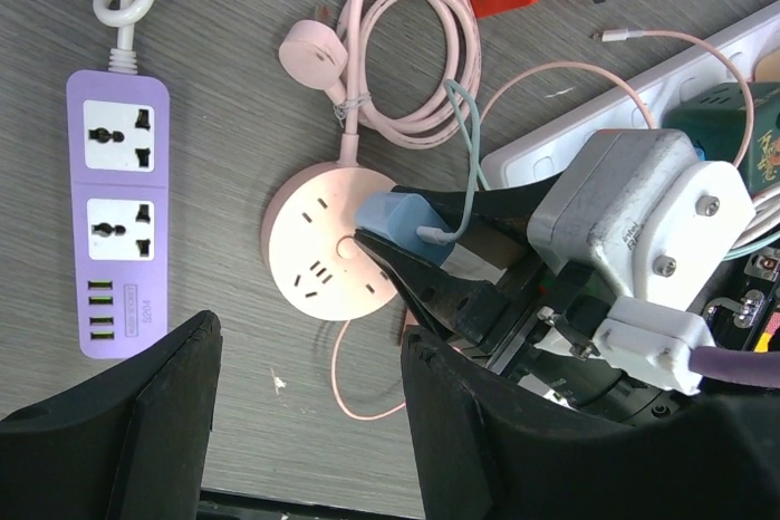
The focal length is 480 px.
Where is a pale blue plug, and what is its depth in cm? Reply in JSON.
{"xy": [392, 212], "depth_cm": 24.8}
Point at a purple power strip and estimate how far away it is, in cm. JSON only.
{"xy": [118, 103], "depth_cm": 24.2}
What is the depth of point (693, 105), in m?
0.33
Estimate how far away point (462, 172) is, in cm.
34.4
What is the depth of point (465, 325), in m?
0.18
